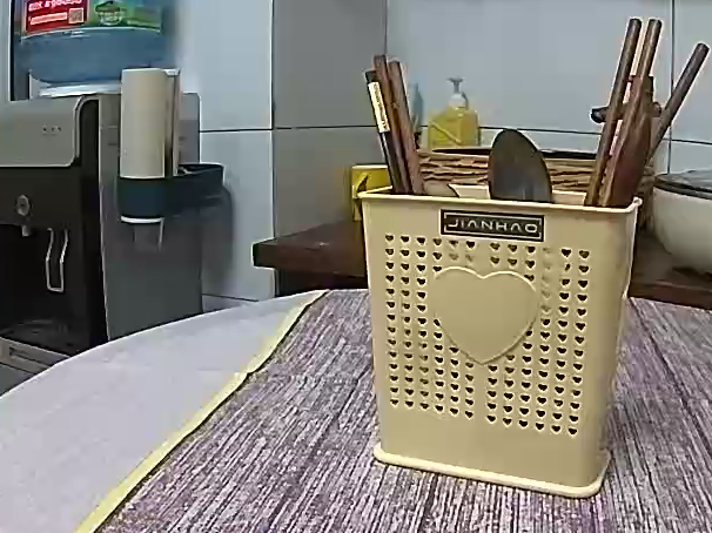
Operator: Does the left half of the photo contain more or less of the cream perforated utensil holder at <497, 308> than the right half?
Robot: less
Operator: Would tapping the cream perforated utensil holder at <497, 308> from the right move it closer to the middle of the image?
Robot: yes
